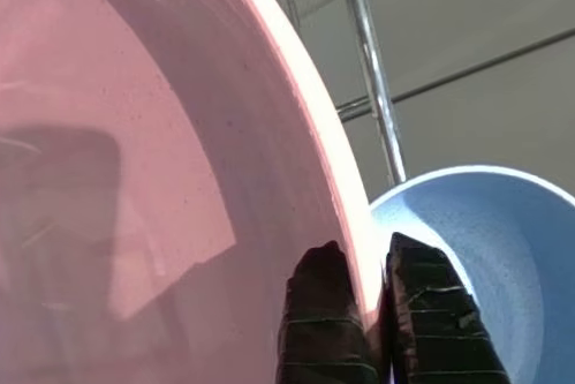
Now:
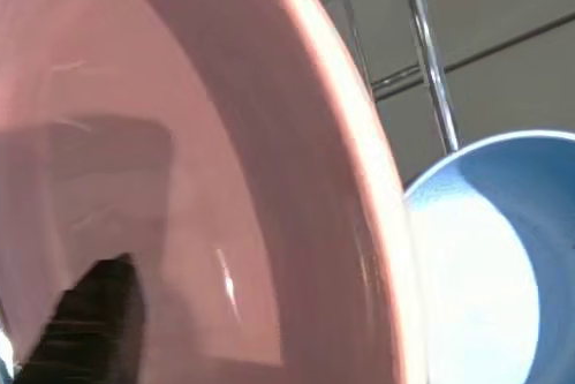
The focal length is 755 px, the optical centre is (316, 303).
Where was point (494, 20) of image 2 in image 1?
[443, 53]
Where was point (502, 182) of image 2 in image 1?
[448, 215]
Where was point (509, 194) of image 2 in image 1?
[455, 226]
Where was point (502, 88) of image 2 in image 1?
[450, 119]
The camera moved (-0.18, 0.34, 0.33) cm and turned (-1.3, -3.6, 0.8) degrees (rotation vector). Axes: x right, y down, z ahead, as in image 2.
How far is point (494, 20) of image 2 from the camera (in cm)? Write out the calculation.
Same point in image 1: (443, 53)
Lens distortion: small
With the camera's turn undone = (443, 53) rotated by (1.3, 3.6, -0.8) degrees = (490, 28)
Disparity in y = 28 - 20 = 8 px, too small to triangulate
Depth ≈ 38.0 cm
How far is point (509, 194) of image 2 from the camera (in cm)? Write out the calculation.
Same point in image 1: (455, 226)
Lens distortion: small
With the camera's turn undone = (455, 226) rotated by (1.3, 3.6, -0.8) degrees = (504, 205)
Disparity in y = 205 - 194 = 11 px
Pixels from centre = 205 - 303 = -98 px
Depth = (focal length · move down - pixels from centre · move ahead) / disparity = (755 · 0.34 - (-98) · 0.33) / 11 = (256.7 - (-32.34)) / 11 = 289.04 / 11 = 26.3 cm
